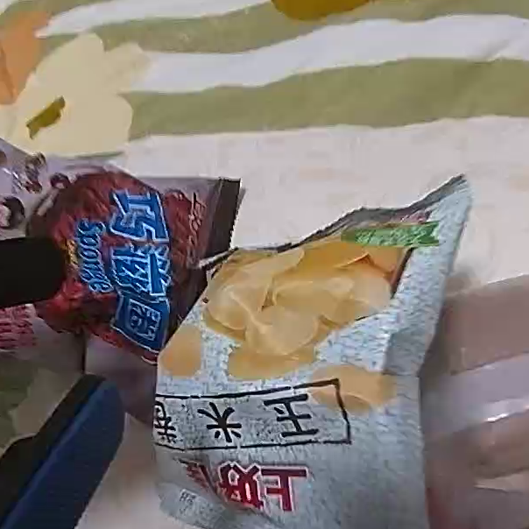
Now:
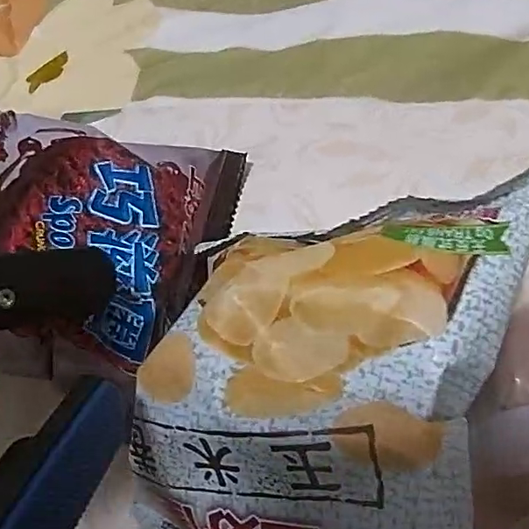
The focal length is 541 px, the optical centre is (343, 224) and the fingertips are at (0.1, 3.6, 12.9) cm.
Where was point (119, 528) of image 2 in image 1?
[143, 501]
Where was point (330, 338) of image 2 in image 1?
[304, 318]
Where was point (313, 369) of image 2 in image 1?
[293, 343]
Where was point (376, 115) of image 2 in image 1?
[348, 142]
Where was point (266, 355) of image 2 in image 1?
[257, 336]
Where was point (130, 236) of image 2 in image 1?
[145, 249]
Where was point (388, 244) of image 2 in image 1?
[345, 245]
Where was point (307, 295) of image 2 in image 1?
[285, 288]
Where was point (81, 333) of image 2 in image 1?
[109, 329]
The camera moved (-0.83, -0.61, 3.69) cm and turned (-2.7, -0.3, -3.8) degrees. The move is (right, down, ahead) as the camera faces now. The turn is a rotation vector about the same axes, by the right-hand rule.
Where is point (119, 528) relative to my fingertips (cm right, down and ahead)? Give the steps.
In image 1: (143, 501)
Lens distortion: too large to triangulate
Depth by eye ≈ 14.8 cm
Right of the camera ≈ -7.5 cm
Down from the camera ≈ 10.2 cm
From the fingertips = (right, down, depth) - fingertips = (-7.5, 10.2, 14.8) - (0.1, 3.6, 12.9) = (-7.6, 6.6, 1.9) cm
Is that point where the fingertips would close? no
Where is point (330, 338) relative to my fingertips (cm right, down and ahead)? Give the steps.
In image 1: (304, 318)
Lens distortion: small
With the camera's turn undone = (304, 318) rotated by (2.7, 0.3, 3.8) degrees = (302, 289)
Parallax in y = 289 - 338 = -49 px
Pixels from centre = 289 - 224 = 65 px
Depth = (focal length × move down - pixels from centre × move ahead) / parallax = (541 × (-0.61) - 65 × 3.69) / (-49) = (-330.01 - 239.85) / (-49) = -569.86 / (-49) = 11.6 cm
Right of the camera = (x - centre x) × depth / focal length = (330 - 343) × 11.6 / 541 = -0.3 cm
Down from the camera = (y - centre y) × depth / focal length = (338 - 224) × 11.6 / 541 = 2.4 cm
From the fingertips = (right, down, depth) - fingertips = (-0.3, 2.4, 11.6) - (0.1, 3.6, 12.9) = (-0.4, -1.2, -1.3) cm
Is that point where the fingertips would close? maybe
